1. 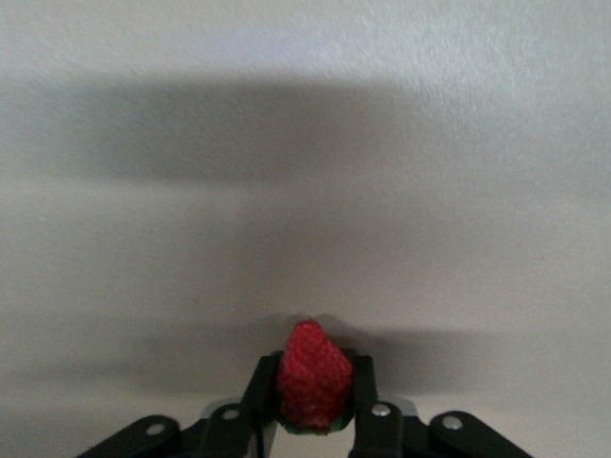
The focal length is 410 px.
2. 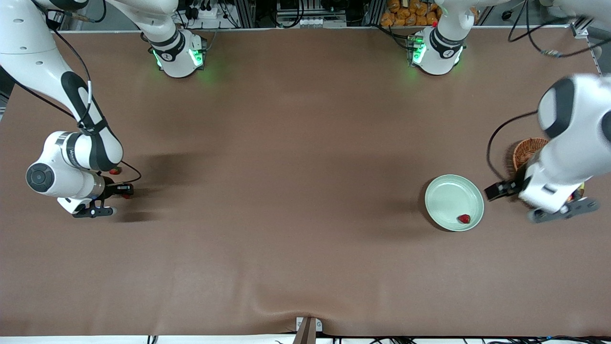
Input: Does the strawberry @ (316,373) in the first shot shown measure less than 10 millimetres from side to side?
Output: no
